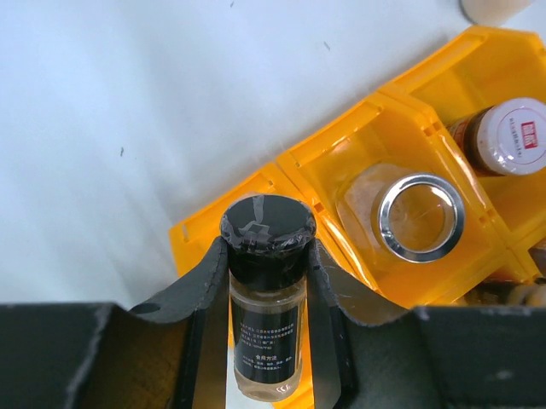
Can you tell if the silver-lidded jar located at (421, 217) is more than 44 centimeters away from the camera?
No

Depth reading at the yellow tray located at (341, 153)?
35.0 centimeters

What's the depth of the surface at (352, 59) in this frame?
34.9 centimeters

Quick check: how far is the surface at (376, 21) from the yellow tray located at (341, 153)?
14.5 centimeters

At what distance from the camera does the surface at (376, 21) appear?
34.9 centimeters

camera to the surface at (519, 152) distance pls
26.3 centimeters

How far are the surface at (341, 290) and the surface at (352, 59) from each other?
32.3 centimeters

